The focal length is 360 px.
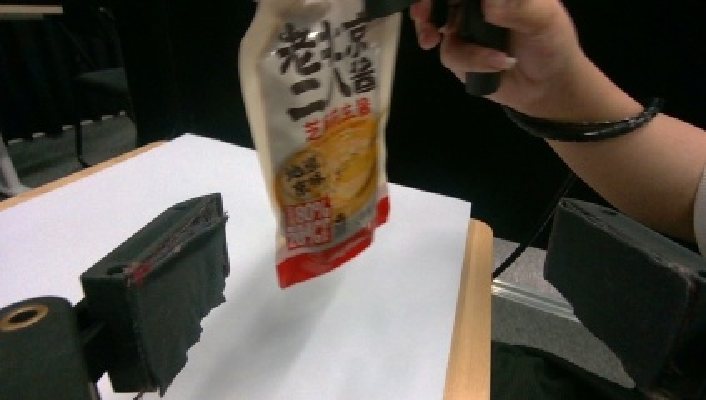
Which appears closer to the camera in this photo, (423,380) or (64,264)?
(423,380)

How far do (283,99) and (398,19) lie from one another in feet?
0.259

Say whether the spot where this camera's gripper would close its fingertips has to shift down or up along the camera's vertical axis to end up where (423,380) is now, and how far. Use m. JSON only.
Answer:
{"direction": "down", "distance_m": 0.132}

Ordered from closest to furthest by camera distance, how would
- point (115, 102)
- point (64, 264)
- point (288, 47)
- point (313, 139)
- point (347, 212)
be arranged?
1. point (288, 47)
2. point (313, 139)
3. point (347, 212)
4. point (64, 264)
5. point (115, 102)

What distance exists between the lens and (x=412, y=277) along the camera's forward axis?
382mm

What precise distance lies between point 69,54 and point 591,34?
2.427m

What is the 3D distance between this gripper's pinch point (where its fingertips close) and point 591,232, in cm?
5.5

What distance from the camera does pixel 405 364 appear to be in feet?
0.951

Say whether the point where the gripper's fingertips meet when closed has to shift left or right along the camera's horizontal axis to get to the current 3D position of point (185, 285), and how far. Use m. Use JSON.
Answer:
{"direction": "left", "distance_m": 0.045}

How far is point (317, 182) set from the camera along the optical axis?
173 millimetres

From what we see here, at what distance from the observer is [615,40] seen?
2.857 feet

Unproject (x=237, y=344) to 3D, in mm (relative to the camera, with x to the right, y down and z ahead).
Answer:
(-93, 115, 289)

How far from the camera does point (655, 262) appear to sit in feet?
0.213

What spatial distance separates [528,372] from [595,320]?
0.975 feet

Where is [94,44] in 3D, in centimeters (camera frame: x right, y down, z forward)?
(-150.7, -91.1, 208.6)

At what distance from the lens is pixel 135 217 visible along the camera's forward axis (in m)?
0.419

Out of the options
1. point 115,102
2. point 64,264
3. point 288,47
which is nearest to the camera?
point 288,47

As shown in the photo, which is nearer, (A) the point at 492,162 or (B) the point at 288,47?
(B) the point at 288,47

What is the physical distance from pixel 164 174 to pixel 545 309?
1265 millimetres

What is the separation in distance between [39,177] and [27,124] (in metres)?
0.493

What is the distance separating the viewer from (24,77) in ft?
5.966

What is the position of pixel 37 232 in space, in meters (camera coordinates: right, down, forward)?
(-0.333, 0.033, 0.378)

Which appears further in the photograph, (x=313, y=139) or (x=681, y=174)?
(x=681, y=174)

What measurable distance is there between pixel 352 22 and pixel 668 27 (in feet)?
3.459

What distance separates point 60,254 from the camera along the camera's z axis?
1.164ft

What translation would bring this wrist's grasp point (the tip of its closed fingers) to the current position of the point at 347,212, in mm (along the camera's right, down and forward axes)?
(-13, -1, 81)

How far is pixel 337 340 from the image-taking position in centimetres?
30.3
